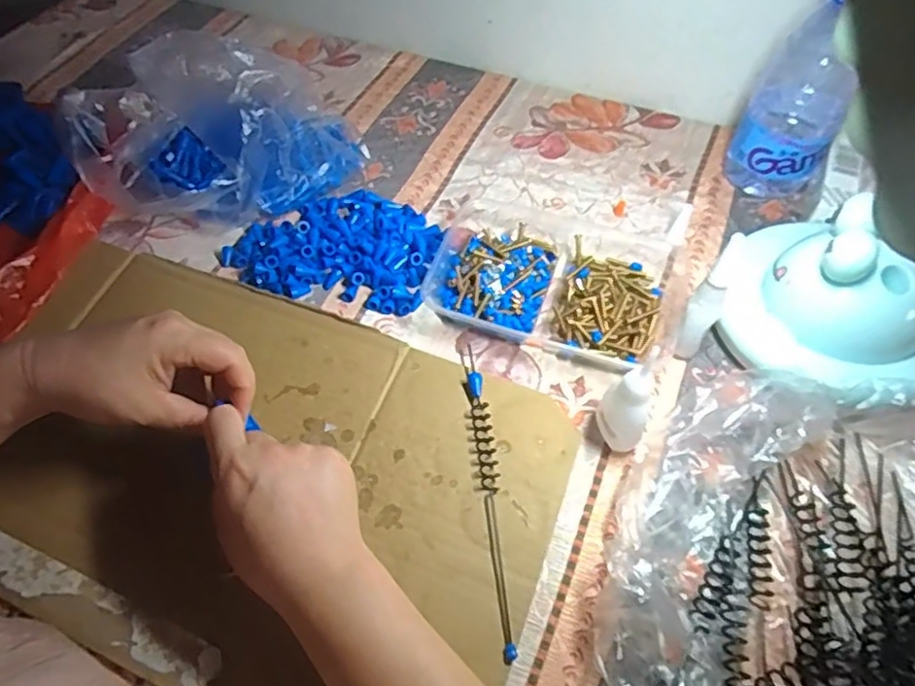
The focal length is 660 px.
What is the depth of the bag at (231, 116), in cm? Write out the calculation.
Opposite edges: (67, 151), (367, 153)
Actual size ≈ 23.5 cm
Apparent size = √((367 - 67)² + (153 - 151)²) = 300 px
Depth = focal length × actual size / apparent size = 660 × 23.5 / 300 = 51.7 cm
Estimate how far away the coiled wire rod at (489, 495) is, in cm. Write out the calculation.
Opposite edges: (470, 354), (511, 665)
Actual size ≈ 18.9 cm
Apparent size = √((511 - 470)² + (665 - 354)²) = 314 px
Depth = focal length × actual size / apparent size = 660 × 18.9 / 314 = 39.7 cm
